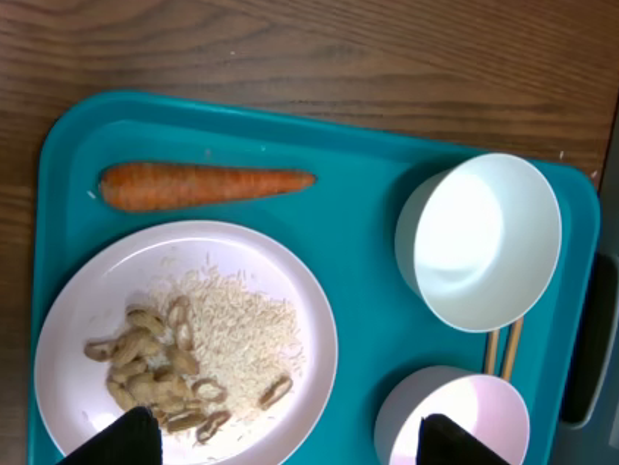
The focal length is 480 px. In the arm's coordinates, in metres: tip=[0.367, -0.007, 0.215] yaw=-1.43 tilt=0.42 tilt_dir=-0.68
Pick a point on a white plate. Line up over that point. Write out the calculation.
White plate: at (169, 250)
Going straight down, the gripper lands at: (182, 260)
Error right in the image: about -0.007 m
Error up in the image: about 0.007 m
Image right, in the arm's axes = (cos(yaw), sin(yaw)) = (cos(-1.43), sin(-1.43)) = (0.140, -0.990)
Image up, in the arm's axes = (-sin(yaw), cos(yaw)) = (0.990, 0.140)
Move = error right * image right + error up * image up = -0.007 * (0.140, -0.990) + 0.007 * (0.990, 0.140) = (0.006, 0.008) m
Target = tip + move = (0.367, -0.007) + (0.006, 0.008) = (0.373, 0.001) m
Distance to move = sqrt(0.006^2 + 0.008^2) = 0.010 m
Lined up before moving (within 0.02 m)? 0.010 < 0.02, so yes
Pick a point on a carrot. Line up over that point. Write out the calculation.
Carrot: at (140, 187)
Going straight down, the gripper lands at: (182, 260)
Error right in the image: about -0.023 m
Error up in the image: about 0.046 m
Image right, in the arm's axes = (cos(yaw), sin(yaw)) = (cos(-1.43), sin(-1.43)) = (0.140, -0.990)
Image up, in the arm's axes = (-sin(yaw), cos(yaw)) = (0.990, 0.140)
Move = error right * image right + error up * image up = -0.023 * (0.140, -0.990) + 0.046 * (0.990, 0.140) = (0.042, 0.029) m
Target = tip + move = (0.367, -0.007) + (0.042, 0.029) = (0.409, 0.022) m
Distance to move = sqrt(0.042^2 + 0.029^2) = 0.051 m
Lined up before moving (within 0.02 m)? 0.051 >= 0.02, so no
